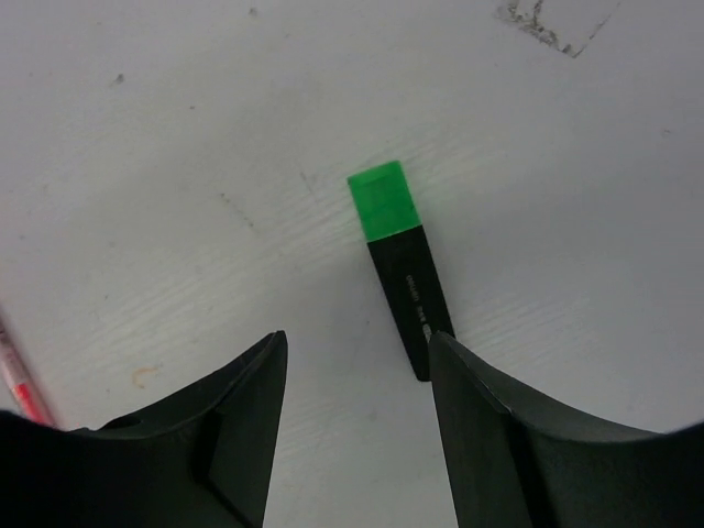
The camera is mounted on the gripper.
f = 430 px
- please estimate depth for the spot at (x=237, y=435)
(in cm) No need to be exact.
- 9 centimetres
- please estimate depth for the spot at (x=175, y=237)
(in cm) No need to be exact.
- 22 centimetres
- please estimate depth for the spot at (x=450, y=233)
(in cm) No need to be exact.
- 21 centimetres
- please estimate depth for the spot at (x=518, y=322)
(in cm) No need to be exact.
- 22 centimetres
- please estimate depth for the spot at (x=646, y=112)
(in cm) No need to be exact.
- 20 centimetres
